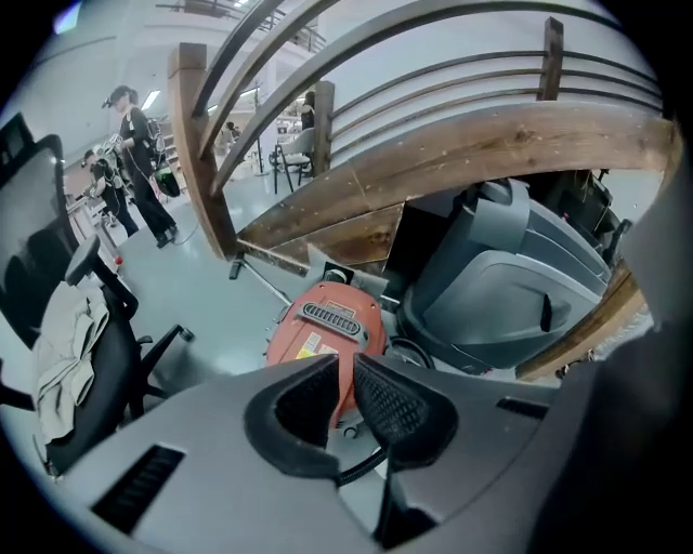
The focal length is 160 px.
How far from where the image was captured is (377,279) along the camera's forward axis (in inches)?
17.78

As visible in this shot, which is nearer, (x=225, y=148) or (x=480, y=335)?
(x=480, y=335)

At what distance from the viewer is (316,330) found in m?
0.293

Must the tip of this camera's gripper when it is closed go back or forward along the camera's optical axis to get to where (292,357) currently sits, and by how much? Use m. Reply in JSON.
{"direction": "forward", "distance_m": 0.162}

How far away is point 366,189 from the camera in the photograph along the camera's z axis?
1.676ft

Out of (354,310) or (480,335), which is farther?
(480,335)

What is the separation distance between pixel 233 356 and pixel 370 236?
0.831 m

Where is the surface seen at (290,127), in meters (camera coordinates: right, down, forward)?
(-1.298, -3.504, 3.010)

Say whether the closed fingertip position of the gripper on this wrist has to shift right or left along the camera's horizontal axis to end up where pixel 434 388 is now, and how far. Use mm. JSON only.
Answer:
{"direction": "right", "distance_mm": 30}

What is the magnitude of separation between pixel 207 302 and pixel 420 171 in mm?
1237

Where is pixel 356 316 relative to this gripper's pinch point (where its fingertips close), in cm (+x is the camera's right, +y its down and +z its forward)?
(1.3, 2.6, 19.1)

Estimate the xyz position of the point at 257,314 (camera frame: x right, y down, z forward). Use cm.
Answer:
(-47.0, 21.5, 80.0)

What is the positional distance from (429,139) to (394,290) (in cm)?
68.4

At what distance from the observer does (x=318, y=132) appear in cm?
147.3

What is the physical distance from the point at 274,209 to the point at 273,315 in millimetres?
539

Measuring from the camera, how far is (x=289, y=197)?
0.658 meters

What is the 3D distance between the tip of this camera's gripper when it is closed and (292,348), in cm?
21.7

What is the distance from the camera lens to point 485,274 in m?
0.399

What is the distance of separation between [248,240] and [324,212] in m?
0.690

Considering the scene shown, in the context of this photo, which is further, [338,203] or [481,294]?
[338,203]

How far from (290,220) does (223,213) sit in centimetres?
54.5

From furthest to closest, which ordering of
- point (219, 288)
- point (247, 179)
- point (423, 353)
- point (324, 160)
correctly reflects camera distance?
point (247, 179)
point (324, 160)
point (219, 288)
point (423, 353)

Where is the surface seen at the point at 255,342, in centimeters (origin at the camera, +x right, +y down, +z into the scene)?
(-43.7, 33.1, 70.2)

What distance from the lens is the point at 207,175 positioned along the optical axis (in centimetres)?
66.2

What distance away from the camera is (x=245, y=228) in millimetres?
942

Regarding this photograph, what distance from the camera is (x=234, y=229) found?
3.267 ft

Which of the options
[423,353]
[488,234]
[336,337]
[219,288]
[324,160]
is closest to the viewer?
[336,337]
